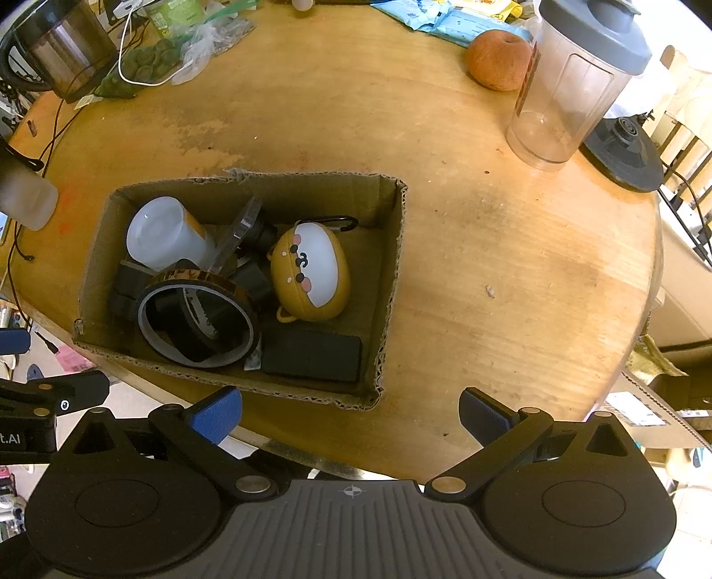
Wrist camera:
Is the round wooden table @ (489, 223) or the white cup @ (162, 234) the nearer one?
The white cup.
Now find how far the round wooden table @ (489, 223) is from the white cup @ (162, 234).
~10 in.
Say whether the black flat block @ (311, 356) is located less than 6 in from the camera that shot this.
No.
From where this photo was taken, how far away is the large tape roll @ (195, 321)?
~8 in.
